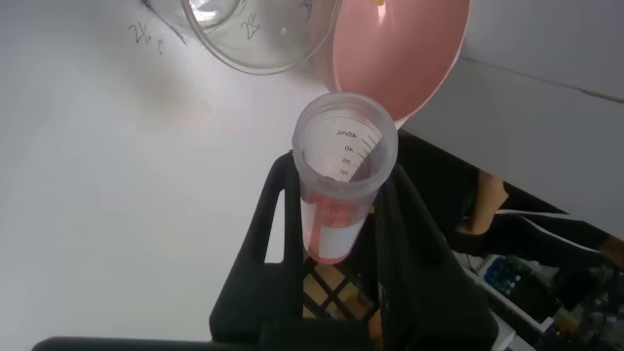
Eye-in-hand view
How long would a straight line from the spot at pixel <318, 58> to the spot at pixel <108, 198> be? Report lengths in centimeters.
Best guess: 19.8 cm.

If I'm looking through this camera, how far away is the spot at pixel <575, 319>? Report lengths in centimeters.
The camera is 217.1 cm from the spot at pixel <575, 319>.

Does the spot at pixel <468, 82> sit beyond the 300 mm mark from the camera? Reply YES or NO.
YES.

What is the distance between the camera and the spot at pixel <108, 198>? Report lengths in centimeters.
I'd say 24.6 cm.

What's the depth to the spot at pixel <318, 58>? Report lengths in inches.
Somewhere near 9.9 in.

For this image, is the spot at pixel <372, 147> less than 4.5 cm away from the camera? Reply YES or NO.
NO.

